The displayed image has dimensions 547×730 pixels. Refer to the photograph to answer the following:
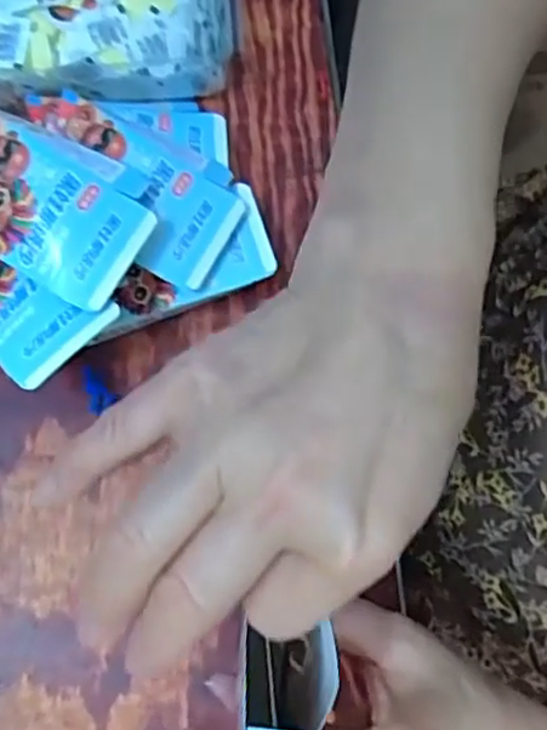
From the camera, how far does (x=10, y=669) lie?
1.360ft

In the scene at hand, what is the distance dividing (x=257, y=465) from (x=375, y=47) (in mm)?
137

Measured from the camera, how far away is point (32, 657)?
1.362 feet

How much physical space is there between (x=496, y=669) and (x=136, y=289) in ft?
0.991

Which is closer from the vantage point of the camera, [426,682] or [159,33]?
[426,682]

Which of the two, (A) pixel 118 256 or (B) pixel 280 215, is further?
(B) pixel 280 215

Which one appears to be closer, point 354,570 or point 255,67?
point 354,570

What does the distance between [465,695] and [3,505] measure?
0.268m

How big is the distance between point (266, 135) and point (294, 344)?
316 mm

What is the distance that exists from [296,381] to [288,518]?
35 millimetres

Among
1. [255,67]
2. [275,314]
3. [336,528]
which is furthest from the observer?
[255,67]

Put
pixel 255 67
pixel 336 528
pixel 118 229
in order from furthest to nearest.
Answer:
pixel 255 67, pixel 118 229, pixel 336 528

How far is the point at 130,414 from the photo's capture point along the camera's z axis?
0.700ft

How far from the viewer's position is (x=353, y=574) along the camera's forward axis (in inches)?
7.80

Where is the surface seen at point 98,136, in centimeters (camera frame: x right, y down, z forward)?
(-9.9, -13.1, 42.5)

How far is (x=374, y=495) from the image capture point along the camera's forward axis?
196mm

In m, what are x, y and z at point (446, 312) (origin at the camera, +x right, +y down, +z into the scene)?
(0.047, -0.015, 0.206)

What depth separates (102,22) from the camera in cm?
45.9

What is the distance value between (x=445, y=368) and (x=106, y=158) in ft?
0.914

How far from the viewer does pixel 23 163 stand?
0.402m

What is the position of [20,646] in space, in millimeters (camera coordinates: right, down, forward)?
(-138, 153, 415)

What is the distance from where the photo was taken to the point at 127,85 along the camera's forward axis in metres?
0.462

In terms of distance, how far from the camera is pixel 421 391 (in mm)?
202
